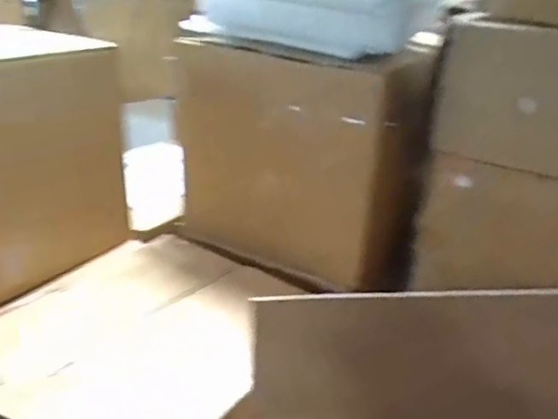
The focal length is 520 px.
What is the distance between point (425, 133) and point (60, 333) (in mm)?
733

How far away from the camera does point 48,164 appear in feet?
3.10

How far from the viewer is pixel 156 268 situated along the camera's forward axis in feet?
3.05

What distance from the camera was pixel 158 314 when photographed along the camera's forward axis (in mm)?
841

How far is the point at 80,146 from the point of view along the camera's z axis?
96.0 centimetres

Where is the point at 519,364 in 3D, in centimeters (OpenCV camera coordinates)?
(40.5, 26.2, 86.9)

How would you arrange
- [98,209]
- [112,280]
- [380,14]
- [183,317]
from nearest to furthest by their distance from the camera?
[380,14] → [183,317] → [112,280] → [98,209]

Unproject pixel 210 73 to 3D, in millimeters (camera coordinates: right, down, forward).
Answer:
(-130, -258, 980)

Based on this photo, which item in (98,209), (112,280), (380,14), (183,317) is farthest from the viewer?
(98,209)

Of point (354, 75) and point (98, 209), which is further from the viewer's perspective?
point (98, 209)

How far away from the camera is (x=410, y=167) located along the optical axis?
1.05 m

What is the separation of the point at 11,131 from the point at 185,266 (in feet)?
1.26

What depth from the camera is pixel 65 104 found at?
92.3 centimetres

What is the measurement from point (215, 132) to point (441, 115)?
1.419ft

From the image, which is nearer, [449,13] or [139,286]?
[139,286]

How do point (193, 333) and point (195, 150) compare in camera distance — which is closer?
point (193, 333)

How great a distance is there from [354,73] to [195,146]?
0.37 m

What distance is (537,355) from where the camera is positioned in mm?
840

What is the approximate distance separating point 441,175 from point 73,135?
702mm

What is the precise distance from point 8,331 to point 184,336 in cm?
26.6

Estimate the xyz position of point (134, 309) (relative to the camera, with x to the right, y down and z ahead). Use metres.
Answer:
(-0.239, 0.165, 0.851)

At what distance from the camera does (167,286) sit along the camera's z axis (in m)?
0.89

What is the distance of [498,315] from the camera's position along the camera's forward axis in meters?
0.86
